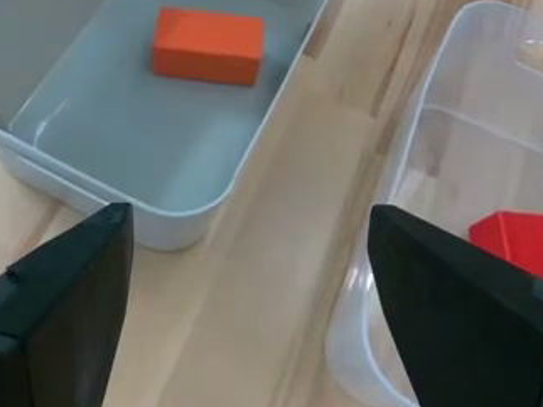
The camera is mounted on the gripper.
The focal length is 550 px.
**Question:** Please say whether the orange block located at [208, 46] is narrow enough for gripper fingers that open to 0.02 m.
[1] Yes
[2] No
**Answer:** [2] No

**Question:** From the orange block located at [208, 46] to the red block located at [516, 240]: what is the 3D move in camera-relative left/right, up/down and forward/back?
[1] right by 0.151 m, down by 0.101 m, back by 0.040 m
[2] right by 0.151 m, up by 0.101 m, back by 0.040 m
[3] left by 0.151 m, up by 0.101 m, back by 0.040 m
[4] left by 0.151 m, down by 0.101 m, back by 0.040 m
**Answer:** [1] right by 0.151 m, down by 0.101 m, back by 0.040 m

